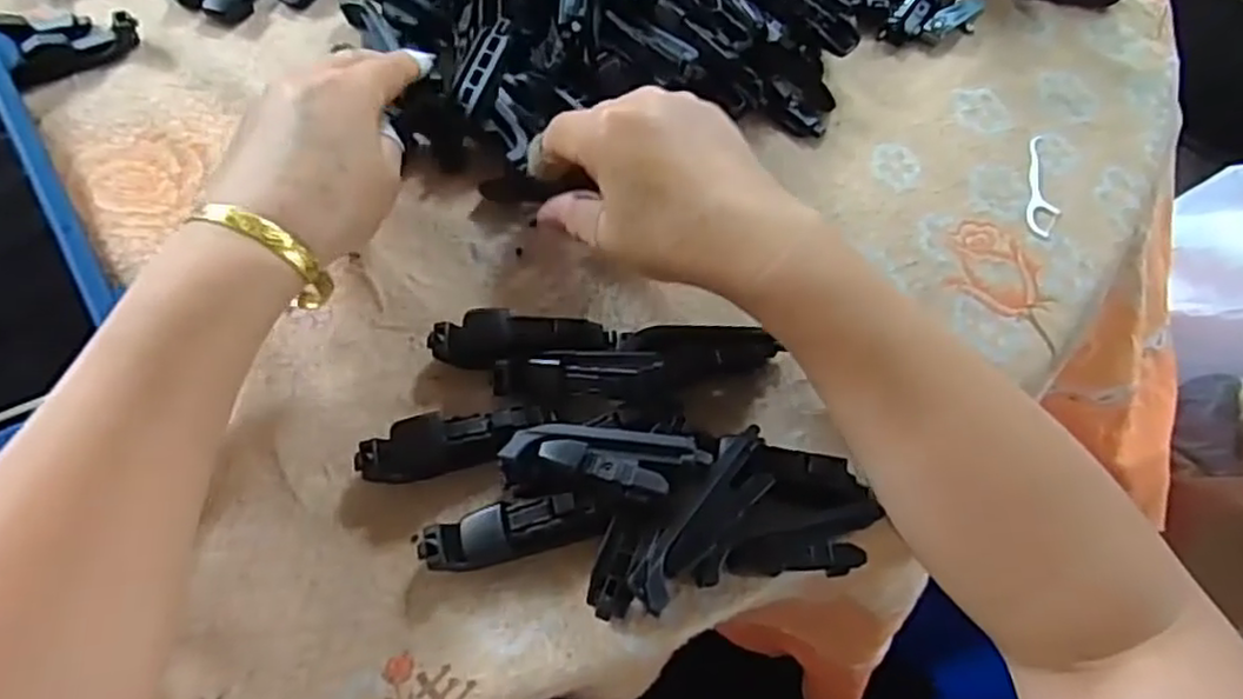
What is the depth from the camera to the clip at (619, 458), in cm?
28.1
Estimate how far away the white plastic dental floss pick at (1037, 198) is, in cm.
41.6
